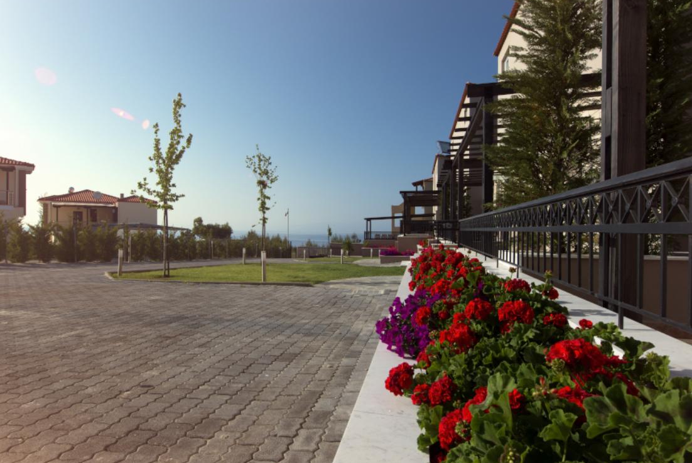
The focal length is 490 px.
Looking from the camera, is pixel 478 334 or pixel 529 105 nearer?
pixel 478 334

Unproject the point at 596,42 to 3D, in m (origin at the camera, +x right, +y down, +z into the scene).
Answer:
(4.58, -3.46, 8.90)

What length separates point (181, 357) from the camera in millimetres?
6091

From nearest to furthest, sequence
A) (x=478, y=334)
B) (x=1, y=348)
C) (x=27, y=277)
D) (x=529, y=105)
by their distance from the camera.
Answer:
(x=478, y=334) < (x=1, y=348) < (x=529, y=105) < (x=27, y=277)

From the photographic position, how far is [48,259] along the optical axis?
1047 inches

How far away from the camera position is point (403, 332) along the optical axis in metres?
3.60

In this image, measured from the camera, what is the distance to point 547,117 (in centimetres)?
880

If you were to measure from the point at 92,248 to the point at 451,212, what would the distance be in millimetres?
22162

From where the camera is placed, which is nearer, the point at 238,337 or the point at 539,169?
the point at 238,337

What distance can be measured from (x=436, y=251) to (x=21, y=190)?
40882 millimetres

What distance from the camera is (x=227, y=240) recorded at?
37041mm

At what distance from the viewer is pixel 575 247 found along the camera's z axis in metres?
8.30

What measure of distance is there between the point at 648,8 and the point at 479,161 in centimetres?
994

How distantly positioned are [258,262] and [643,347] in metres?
28.4

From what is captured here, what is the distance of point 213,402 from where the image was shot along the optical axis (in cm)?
450

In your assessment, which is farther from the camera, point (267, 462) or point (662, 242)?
point (267, 462)

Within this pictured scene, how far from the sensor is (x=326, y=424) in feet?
13.2

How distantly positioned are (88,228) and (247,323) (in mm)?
24145

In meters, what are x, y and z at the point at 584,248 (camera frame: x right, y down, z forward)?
(3.80, 0.27, 7.88)

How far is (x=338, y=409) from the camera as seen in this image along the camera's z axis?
4395 mm

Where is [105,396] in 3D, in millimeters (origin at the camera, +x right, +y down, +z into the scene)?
(-2284, 1559, 4591)

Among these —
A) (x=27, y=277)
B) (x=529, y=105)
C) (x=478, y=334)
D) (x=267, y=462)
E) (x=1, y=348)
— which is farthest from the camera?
(x=27, y=277)

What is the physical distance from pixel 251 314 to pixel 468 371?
26.1 feet
